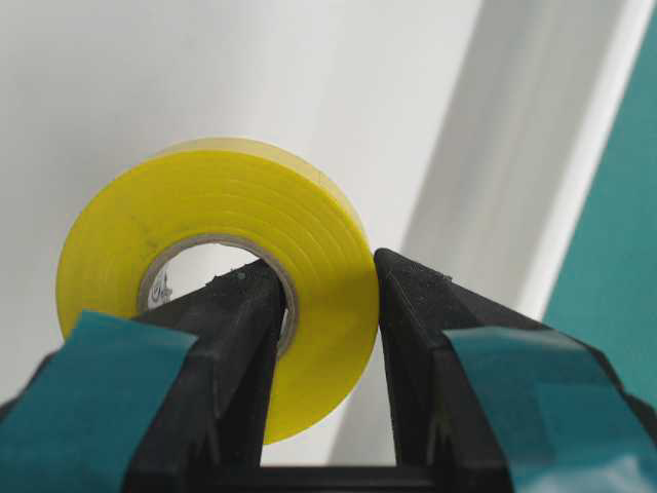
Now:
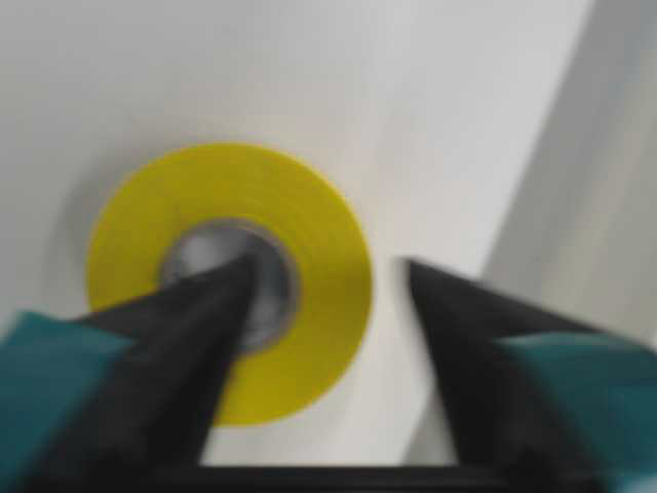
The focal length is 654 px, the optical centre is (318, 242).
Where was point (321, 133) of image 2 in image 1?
[275, 127]
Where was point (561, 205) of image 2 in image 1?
[471, 180]
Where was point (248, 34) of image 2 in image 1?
[213, 50]
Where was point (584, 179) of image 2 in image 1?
[488, 157]
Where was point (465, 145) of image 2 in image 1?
[391, 133]
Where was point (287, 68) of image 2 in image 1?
[245, 76]
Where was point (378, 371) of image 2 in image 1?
hidden
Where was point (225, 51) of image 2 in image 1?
[195, 65]
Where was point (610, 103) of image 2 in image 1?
[505, 95]
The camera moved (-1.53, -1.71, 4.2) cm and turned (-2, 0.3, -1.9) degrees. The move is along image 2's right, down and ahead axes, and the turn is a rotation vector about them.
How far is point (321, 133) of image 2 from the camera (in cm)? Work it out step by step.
Match in image 1: (275, 127)
Lens distortion: small
Corrected for the turn = (275, 127) rotated by (2, -0.3, 1.9) degrees = (275, 102)
Shift in x = 275 - 321 = -46 px
Pixels from centre = 275 - 318 = -43 px
Depth = (focal length * move right - pixels from centre * move ahead) / shift = (654 * (-1.53) - (-43) * 4.2) / (-46) = (-1000.62 - (-180.6)) / (-46) = -820.02 / (-46) = 17.8 cm
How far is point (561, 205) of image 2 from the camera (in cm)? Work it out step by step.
Match in image 1: (471, 180)
Lens distortion: small
Corrected for the turn = (471, 180) rotated by (2, -0.3, 1.9) degrees = (470, 162)
Shift in x = 470 - 561 = -91 px
Pixels from centre = 470 - 318 = 152 px
Depth = (focal length * move right - pixels from centre * move ahead) / shift = (654 * (-1.53) - 152 * 4.2) / (-91) = (-1000.62 - 638.4) / (-91) = -1639.02 / (-91) = 18.0 cm
